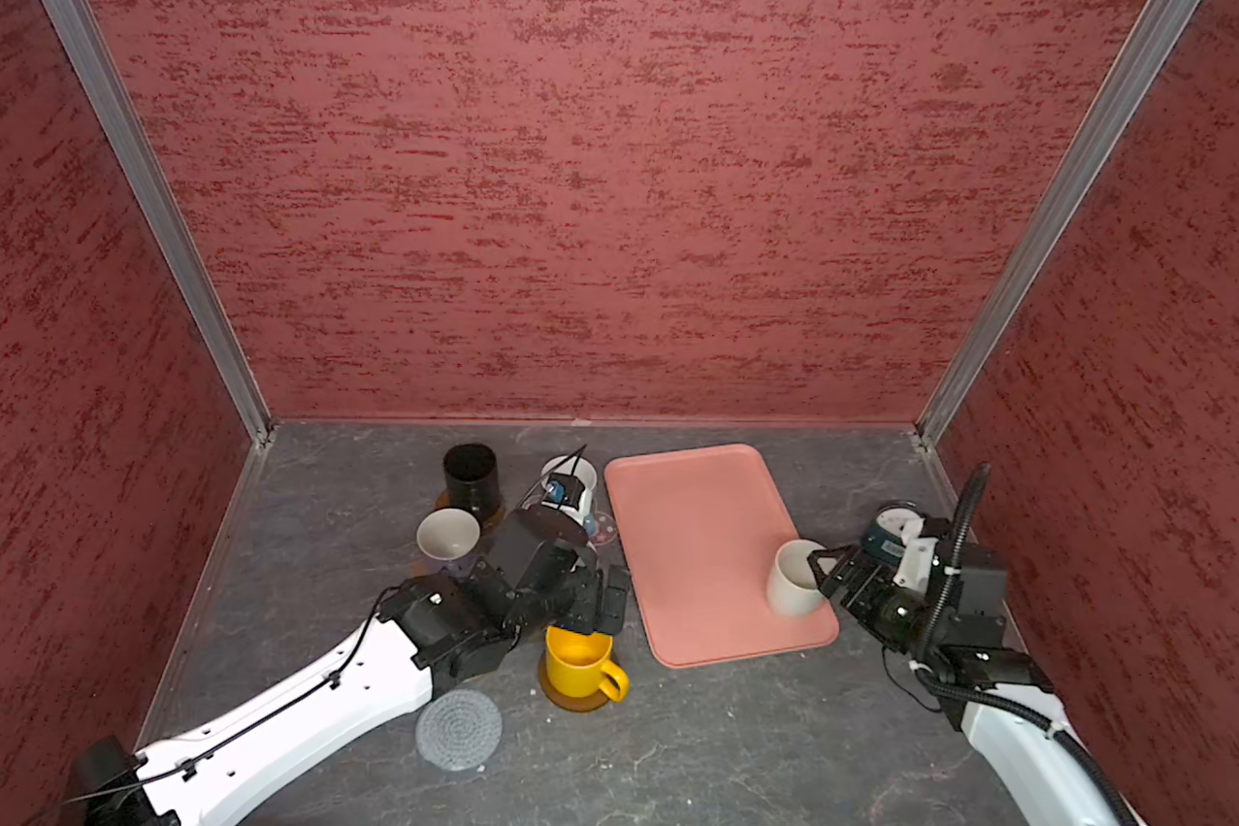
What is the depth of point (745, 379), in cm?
118.5
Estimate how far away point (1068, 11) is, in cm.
77.8
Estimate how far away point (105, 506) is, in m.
0.86
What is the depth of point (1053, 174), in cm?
91.8
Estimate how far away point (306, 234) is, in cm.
99.1
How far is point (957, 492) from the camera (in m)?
1.21
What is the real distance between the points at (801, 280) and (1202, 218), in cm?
43.9
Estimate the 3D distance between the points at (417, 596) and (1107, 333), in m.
0.90
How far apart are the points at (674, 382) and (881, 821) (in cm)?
70.7
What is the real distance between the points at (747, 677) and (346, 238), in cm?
82.5
